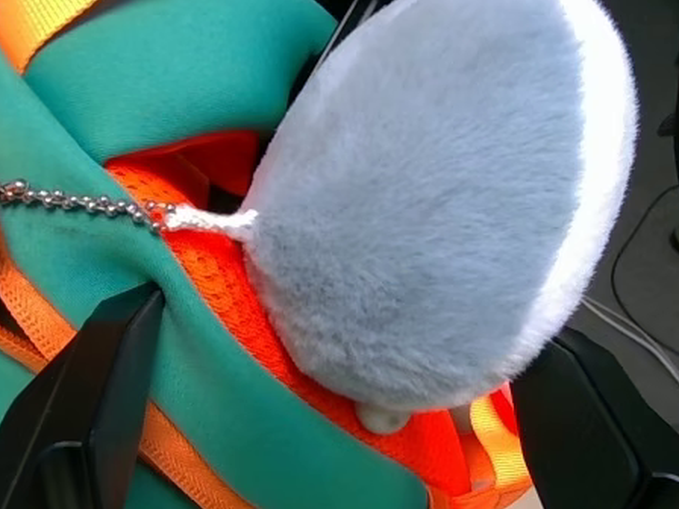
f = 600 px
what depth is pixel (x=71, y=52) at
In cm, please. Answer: 11.9 centimetres
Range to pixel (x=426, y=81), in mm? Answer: 104 millimetres
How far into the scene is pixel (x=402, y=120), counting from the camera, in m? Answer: 0.105 metres
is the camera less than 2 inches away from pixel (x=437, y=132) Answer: Nope
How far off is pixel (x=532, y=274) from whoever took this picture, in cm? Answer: 9.9 centimetres
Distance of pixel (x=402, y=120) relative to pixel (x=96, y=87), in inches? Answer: 2.5 inches
